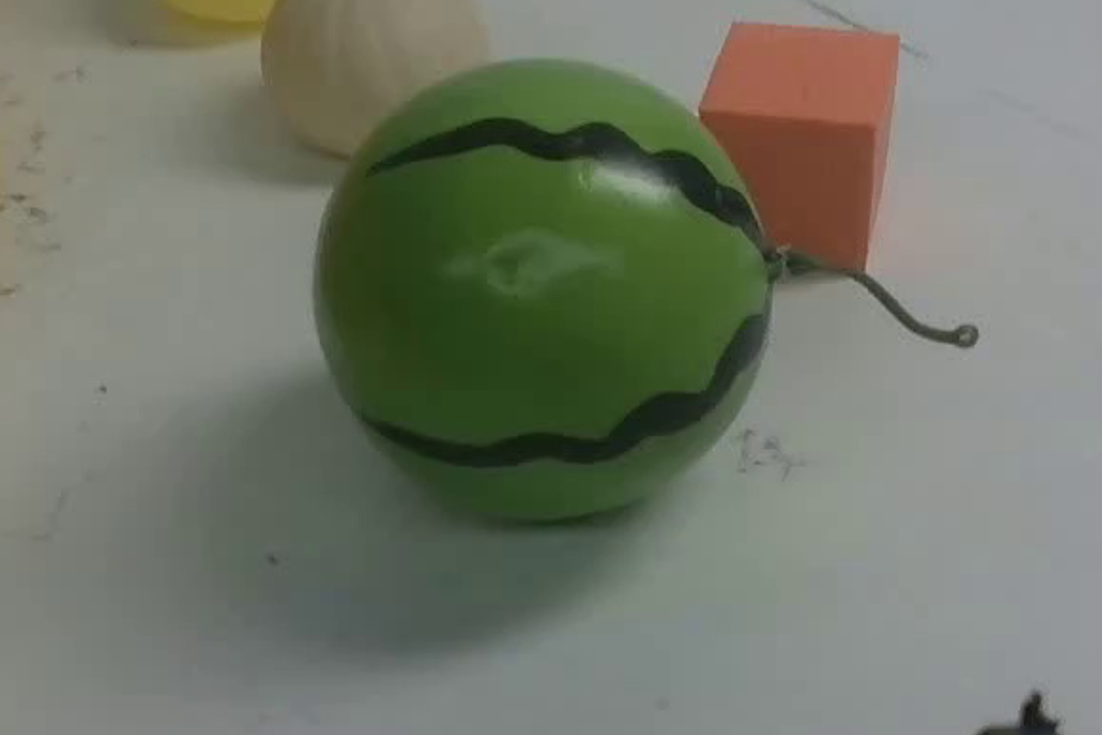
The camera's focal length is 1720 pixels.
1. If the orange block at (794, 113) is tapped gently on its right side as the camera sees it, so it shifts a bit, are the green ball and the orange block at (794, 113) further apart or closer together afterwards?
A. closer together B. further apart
A
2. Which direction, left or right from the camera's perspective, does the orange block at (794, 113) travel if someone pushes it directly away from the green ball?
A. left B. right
B
